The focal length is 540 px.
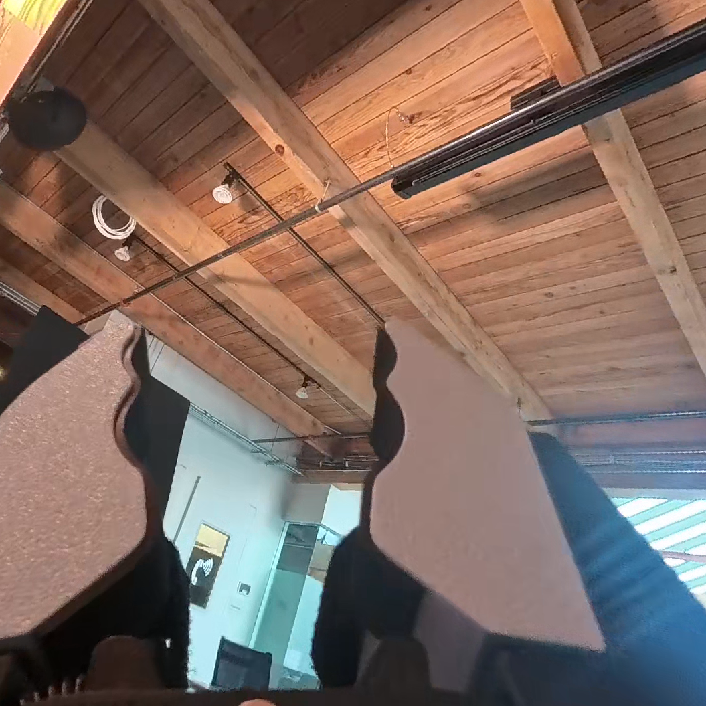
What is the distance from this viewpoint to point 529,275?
3616 millimetres

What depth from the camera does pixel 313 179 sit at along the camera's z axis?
2.905 m

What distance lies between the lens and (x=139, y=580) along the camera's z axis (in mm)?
65

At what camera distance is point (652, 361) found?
407.2cm

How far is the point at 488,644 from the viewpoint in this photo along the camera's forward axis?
64mm

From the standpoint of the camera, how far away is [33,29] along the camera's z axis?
1513mm

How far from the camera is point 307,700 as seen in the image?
0.051 m

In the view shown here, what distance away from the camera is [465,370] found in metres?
0.111
